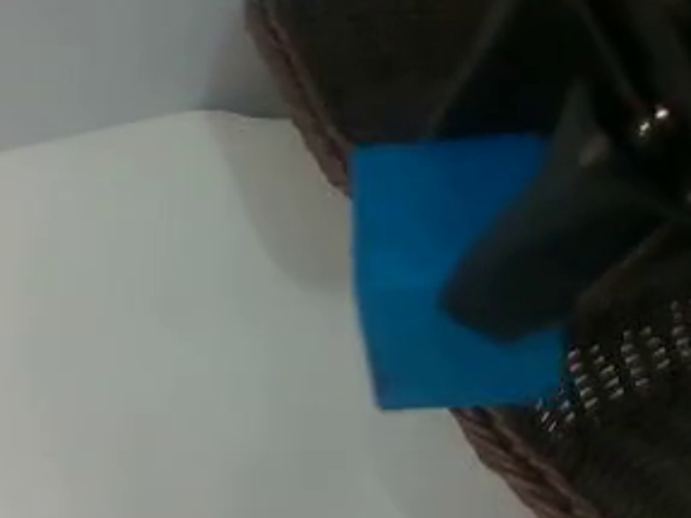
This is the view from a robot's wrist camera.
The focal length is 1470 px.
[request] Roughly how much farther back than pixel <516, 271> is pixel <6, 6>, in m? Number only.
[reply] 0.370
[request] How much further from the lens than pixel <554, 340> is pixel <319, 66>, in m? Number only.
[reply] 0.375
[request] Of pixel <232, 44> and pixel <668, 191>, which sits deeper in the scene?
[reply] pixel <232, 44>
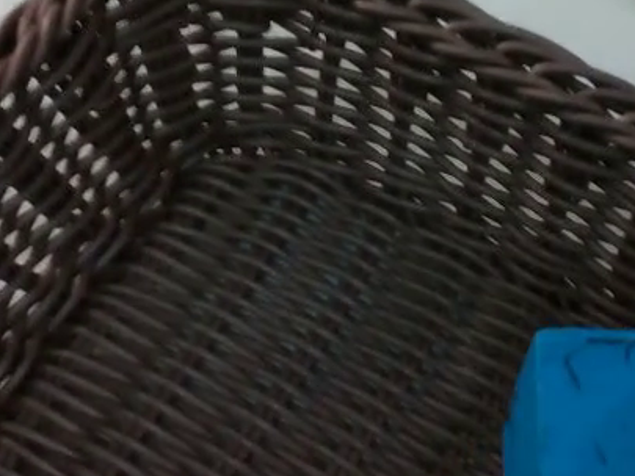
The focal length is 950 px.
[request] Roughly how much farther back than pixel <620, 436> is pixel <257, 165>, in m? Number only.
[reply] 0.158
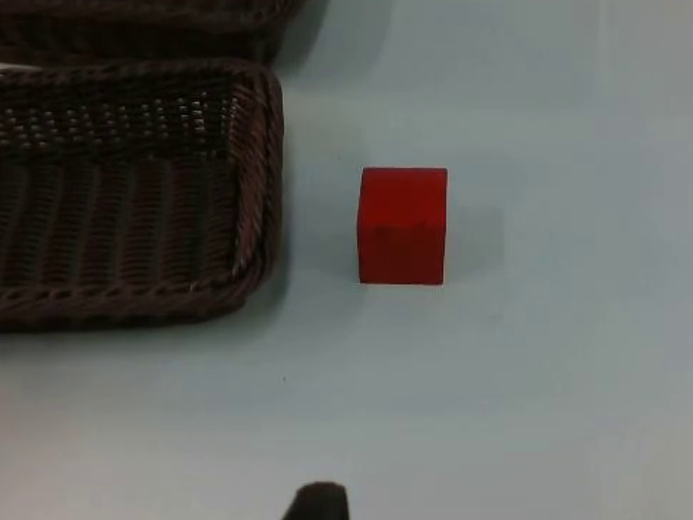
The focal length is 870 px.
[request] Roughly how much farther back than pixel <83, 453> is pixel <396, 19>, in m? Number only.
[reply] 0.258
